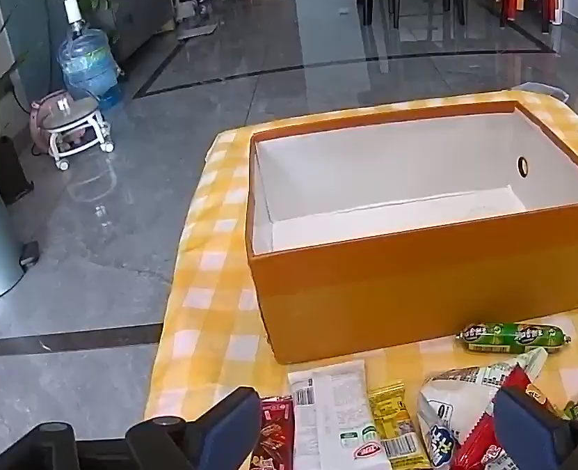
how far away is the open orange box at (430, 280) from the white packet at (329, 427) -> 129 mm
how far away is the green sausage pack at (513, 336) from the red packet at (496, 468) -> 146 mm
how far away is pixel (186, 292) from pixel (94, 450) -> 422 mm
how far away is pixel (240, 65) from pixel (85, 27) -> 802 mm
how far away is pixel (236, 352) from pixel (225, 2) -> 4322 mm
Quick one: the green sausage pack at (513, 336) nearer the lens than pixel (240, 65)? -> Yes
